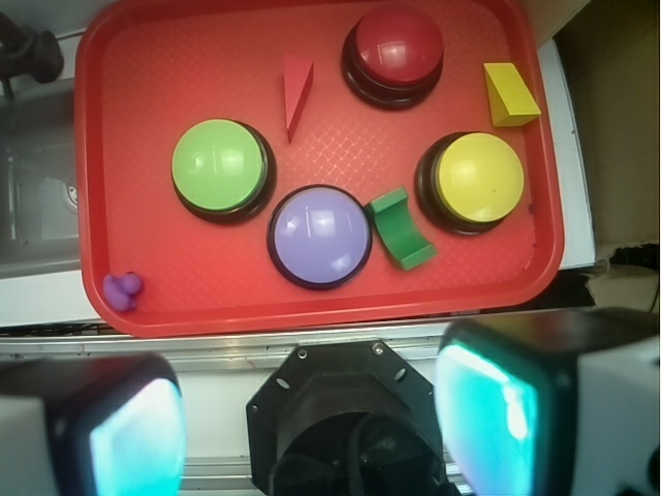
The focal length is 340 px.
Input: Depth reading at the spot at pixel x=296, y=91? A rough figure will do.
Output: Roughly 266 millimeters from the viewpoint.
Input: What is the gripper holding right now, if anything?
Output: Nothing
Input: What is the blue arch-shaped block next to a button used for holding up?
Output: The curved block is green, and it isn't holding anything up.
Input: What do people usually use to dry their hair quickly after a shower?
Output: A hair dryer
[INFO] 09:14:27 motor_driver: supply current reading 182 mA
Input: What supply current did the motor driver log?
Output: The motor driver logged a supply current of 182 mA.
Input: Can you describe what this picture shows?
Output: A robot gripper's view of a tray holding several coloured dome buttons, a few small blocks and a little purple toy, with a sink off to one side.
